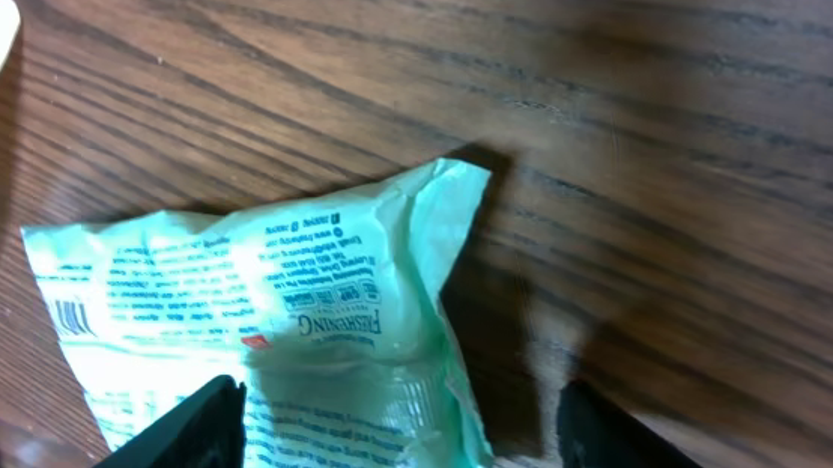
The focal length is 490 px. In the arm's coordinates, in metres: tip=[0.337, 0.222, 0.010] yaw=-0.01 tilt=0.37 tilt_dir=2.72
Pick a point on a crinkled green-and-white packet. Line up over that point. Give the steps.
Crinkled green-and-white packet: pixel (275, 295)
Going straight down, the gripper lands at: (412, 403)
Error right in the picture ≈ -0.024 m
Error up in the picture ≈ 0.023 m
Picture right, in the arm's axes = (cos(yaw), sin(yaw)) = (cos(-0.01), sin(-0.01)) = (1.000, -0.010)
Picture up, in the arm's axes = (-sin(yaw), cos(yaw)) = (0.010, 1.000)
Move = error right * picture right + error up * picture up = -0.024 * (1.000, -0.010) + 0.023 * (0.010, 1.000) = (-0.024, 0.023) m
Target = tip + move = (0.337, 0.222) + (-0.024, 0.023) = (0.313, 0.245) m
Distance to move = sqrt((-0.024)^2 + 0.023^2) = 0.033 m
Already lined up (within 0.02 m)? 0.033 >= 0.02, so no
